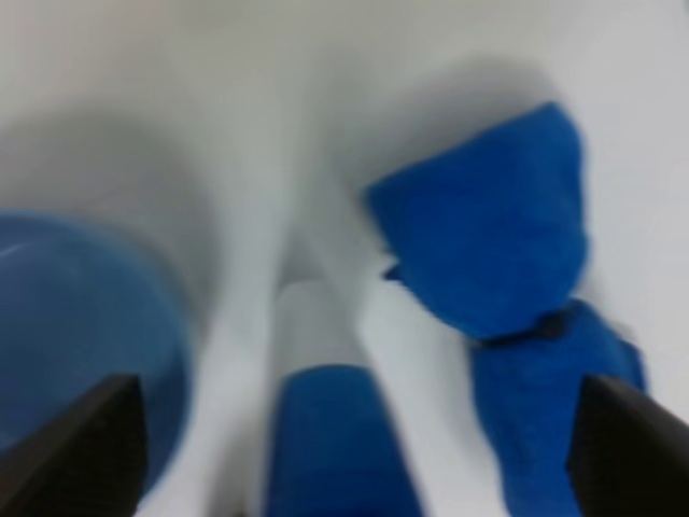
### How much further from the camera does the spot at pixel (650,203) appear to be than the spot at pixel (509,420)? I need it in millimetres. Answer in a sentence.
The spot at pixel (650,203) is farther by 45 mm.

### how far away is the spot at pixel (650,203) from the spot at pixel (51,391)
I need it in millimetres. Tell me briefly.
Best guess: 254 mm.

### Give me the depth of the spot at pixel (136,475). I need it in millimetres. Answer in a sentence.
Its depth is about 114 mm.

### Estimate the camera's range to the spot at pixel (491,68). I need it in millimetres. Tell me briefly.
260 mm from the camera.

